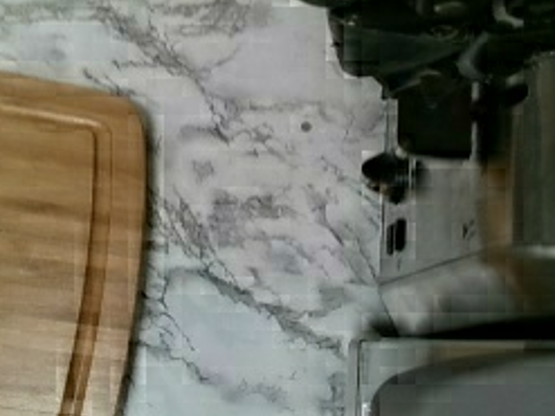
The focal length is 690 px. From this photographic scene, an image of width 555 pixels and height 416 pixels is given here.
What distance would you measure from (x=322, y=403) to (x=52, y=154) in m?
0.192

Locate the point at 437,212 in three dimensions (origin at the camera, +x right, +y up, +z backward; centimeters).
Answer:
(6.5, -0.2, -27.9)

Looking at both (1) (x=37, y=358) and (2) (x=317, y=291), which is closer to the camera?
(1) (x=37, y=358)

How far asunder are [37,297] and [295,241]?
0.137 metres

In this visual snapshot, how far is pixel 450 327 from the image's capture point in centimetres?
28.5

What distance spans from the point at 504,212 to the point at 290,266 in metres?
0.168

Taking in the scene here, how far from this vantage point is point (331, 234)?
38.6cm

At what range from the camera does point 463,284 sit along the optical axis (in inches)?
9.99

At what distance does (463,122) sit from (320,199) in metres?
0.157

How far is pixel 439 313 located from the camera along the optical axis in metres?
0.287

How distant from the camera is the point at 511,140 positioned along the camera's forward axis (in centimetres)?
23.2

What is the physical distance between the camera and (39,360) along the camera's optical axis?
1.117ft

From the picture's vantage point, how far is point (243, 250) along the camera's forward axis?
0.380m

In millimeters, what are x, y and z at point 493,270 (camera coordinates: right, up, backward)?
(74, -22, -235)

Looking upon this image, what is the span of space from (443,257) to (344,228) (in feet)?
0.408

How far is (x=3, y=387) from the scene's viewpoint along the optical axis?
0.337m

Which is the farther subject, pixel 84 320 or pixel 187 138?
pixel 187 138

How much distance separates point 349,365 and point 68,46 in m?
0.235

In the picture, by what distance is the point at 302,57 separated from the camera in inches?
15.98

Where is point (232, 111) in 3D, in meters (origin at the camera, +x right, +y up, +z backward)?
(-0.026, 0.055, -0.396)

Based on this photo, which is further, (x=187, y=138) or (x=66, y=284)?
(x=187, y=138)
